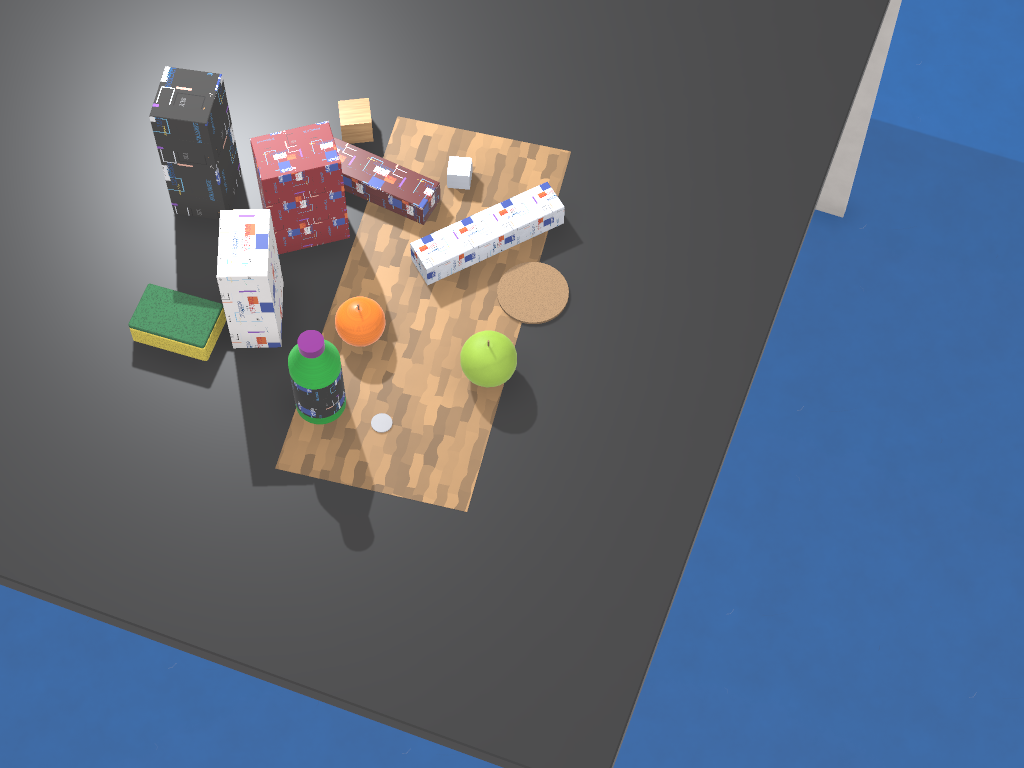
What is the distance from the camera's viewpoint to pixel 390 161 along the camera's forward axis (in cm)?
244.2

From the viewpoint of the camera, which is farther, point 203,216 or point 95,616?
point 203,216

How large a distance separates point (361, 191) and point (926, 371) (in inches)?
41.60

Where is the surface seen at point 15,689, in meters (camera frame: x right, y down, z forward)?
(-0.710, 0.437, 2.783)

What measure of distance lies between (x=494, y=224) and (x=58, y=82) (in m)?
0.625

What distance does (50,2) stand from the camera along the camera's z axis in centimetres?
261.6

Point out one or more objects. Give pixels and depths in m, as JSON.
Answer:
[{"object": "block", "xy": [355, 120], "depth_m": 2.471}]

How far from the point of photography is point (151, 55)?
2572 mm

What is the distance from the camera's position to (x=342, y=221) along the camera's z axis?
2394 mm

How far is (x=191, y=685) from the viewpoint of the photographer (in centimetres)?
278.7

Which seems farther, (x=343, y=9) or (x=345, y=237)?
(x=343, y=9)

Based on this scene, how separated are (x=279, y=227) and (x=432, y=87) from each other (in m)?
0.321

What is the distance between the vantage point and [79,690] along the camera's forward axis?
278.3 centimetres

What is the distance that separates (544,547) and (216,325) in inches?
18.97

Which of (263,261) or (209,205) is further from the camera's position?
(209,205)

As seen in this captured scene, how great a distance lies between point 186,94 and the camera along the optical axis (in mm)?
2289

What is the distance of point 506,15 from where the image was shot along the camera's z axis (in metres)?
2.608

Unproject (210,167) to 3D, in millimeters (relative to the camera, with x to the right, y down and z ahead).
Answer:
(-363, -261, 2344)
